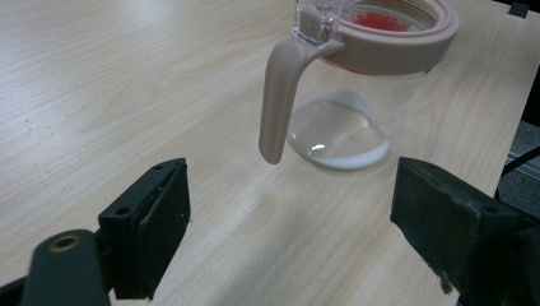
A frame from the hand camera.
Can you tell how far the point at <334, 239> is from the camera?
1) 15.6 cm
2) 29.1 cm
1)
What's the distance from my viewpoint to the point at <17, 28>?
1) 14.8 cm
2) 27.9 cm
2)
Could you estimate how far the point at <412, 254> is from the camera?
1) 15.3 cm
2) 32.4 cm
1)
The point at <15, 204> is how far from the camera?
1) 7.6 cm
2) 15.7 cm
2)
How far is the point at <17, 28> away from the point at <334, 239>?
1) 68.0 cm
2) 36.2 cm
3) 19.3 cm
2)
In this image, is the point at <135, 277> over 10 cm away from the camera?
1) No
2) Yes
1)
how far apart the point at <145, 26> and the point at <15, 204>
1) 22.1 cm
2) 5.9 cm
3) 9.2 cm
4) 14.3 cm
1)
